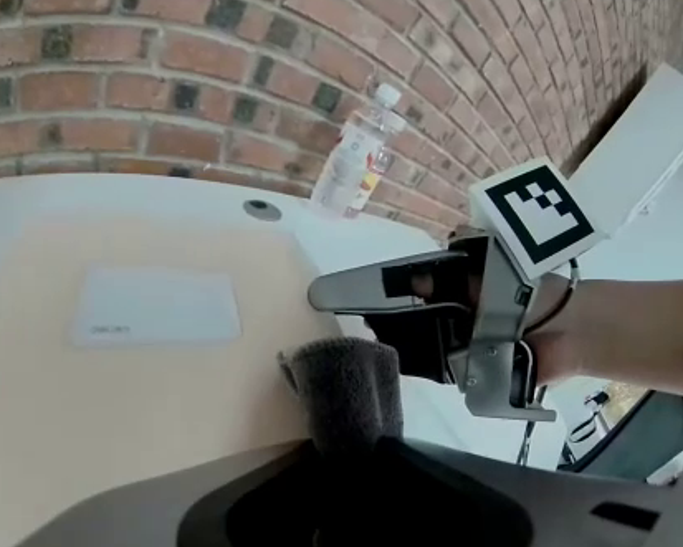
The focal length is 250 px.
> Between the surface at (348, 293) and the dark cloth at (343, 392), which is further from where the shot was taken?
the surface at (348, 293)
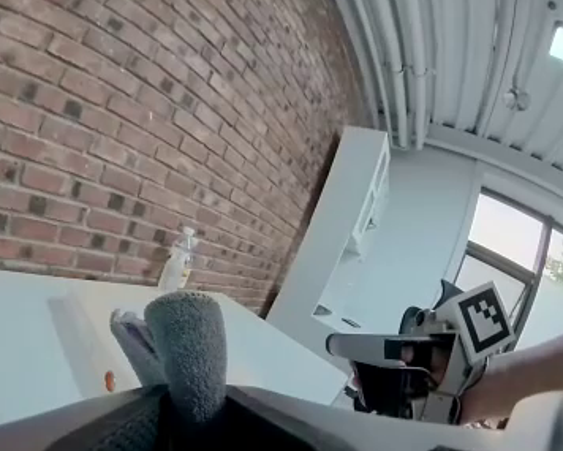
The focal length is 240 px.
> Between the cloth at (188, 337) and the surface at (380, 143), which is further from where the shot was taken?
the surface at (380, 143)
